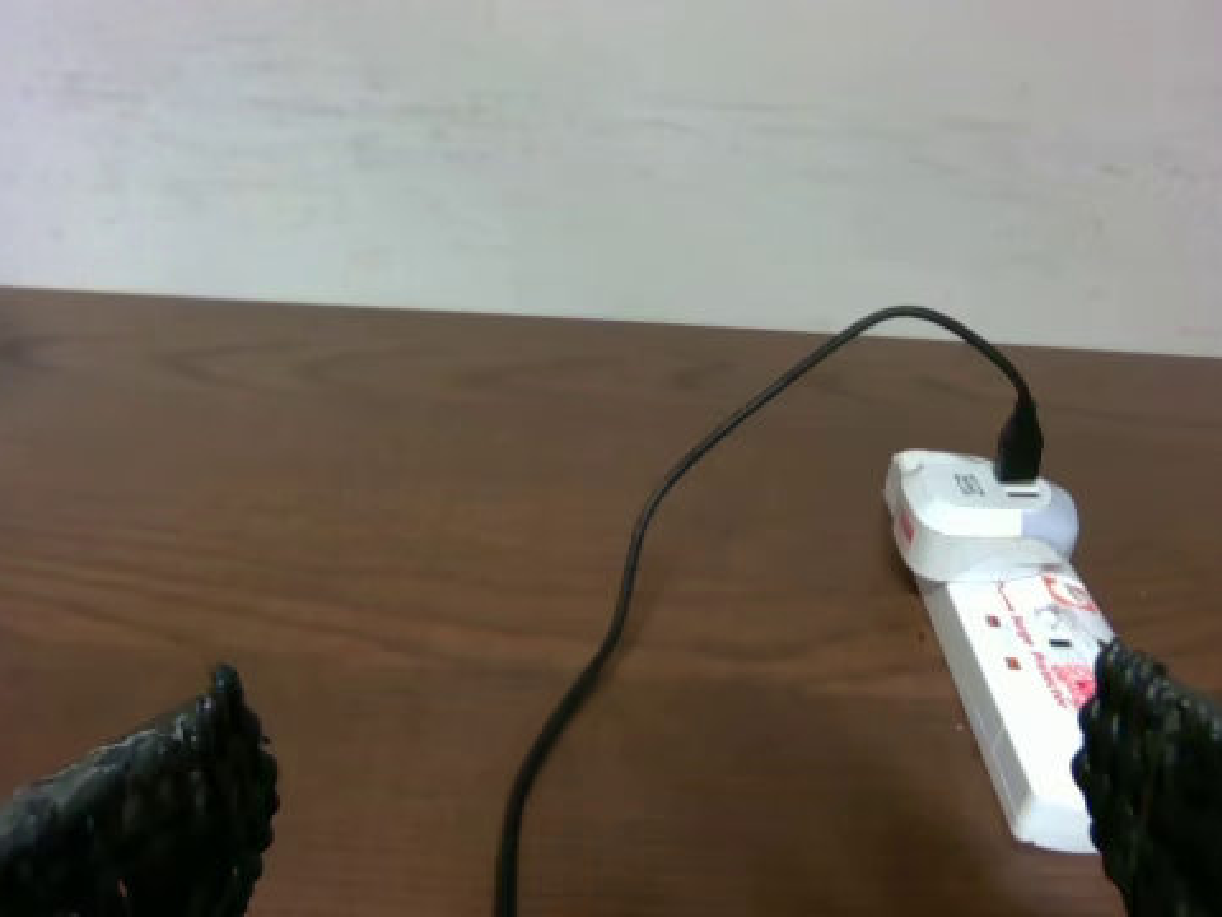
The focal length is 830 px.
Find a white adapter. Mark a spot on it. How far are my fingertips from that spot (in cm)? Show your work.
Where the fingertips would meet: pixel (655, 758), depth ≈ 9.5 cm
White adapter: pixel (983, 533), depth ≈ 33.1 cm
Ahead = object depth - fingertip depth = 33.1 - 9.5 = 23.6 cm
Right of the fingertips ≈ 13.2 cm
Down from the fingertips ≈ -0.3 cm
Straight-line distance = √(ahead² + right² + down²) = √(23.6² + 13.2² + (-0.3)²) = 27.0 cm
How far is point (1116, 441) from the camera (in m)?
0.496
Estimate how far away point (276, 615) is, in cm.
34.1
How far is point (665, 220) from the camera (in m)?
0.573
